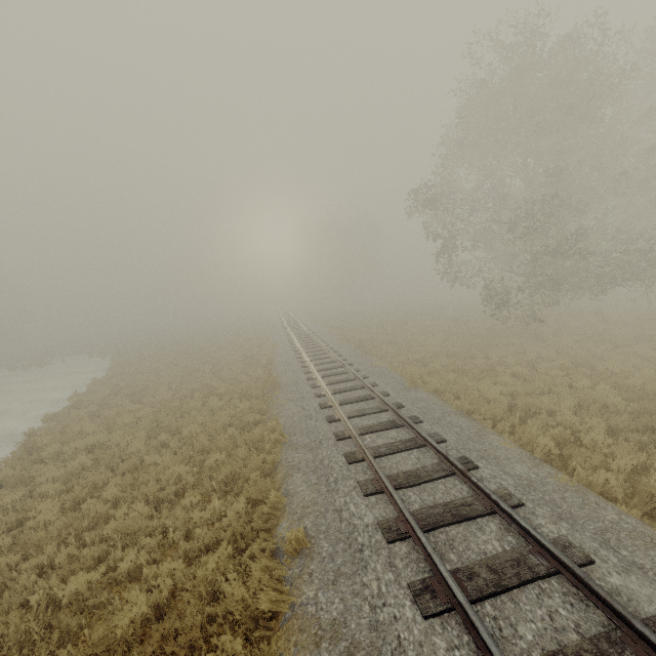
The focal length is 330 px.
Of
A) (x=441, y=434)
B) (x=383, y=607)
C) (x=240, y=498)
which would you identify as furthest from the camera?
(x=441, y=434)

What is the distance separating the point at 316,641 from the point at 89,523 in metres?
6.05

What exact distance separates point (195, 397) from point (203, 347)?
15122 millimetres

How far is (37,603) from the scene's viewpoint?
554cm

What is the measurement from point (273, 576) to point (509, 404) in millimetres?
8956

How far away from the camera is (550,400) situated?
10391 millimetres

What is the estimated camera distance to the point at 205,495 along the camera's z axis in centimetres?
804

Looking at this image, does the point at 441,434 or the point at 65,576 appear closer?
the point at 65,576

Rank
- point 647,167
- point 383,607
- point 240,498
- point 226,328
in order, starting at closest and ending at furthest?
1. point 383,607
2. point 240,498
3. point 647,167
4. point 226,328

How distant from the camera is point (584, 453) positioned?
749cm

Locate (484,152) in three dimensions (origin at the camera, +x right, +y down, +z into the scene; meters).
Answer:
(10.53, -11.84, 22.09)

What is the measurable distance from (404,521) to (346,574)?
1251 millimetres

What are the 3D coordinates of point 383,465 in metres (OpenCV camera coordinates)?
(1.25, 3.09, 7.35)

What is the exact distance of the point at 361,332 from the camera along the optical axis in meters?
28.0

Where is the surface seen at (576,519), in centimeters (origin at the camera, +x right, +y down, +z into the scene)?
(409, 314, 539)

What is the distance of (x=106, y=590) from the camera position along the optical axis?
558 cm

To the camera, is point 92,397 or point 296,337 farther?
point 296,337

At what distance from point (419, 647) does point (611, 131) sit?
26735 mm

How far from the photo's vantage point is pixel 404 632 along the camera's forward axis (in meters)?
3.91

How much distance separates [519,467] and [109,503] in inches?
377

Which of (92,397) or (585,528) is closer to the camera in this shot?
(585,528)

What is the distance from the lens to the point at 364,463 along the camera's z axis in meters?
7.54
